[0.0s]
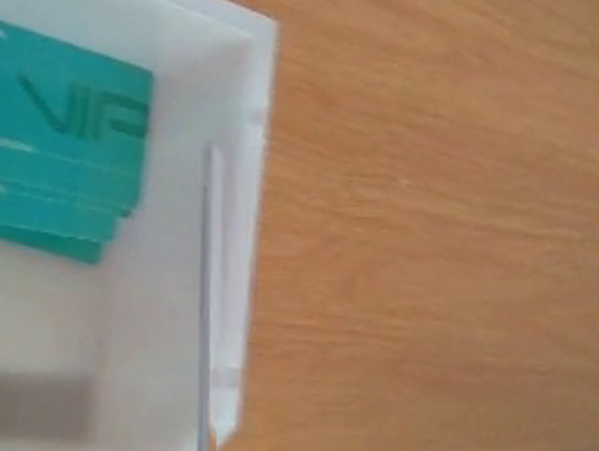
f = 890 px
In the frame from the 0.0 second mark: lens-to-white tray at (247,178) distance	30 cm
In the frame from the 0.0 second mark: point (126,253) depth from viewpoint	34 cm
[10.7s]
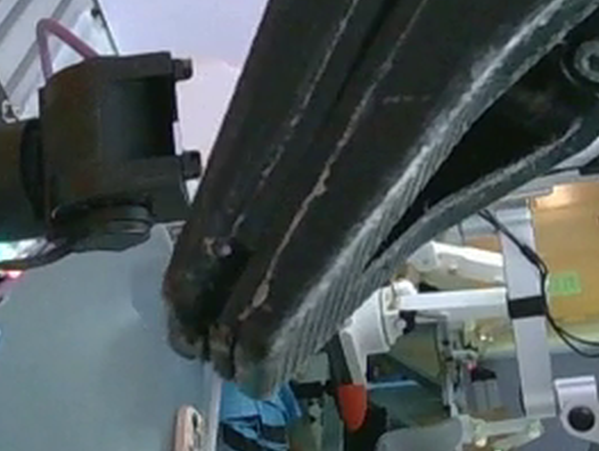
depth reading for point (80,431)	58 cm
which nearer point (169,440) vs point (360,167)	Point (360,167)
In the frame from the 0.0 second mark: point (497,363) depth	52 cm
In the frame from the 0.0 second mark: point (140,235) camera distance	34 cm
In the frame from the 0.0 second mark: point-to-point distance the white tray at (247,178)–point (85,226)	6 cm
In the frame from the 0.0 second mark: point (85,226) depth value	32 cm
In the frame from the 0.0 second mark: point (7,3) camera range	29 cm
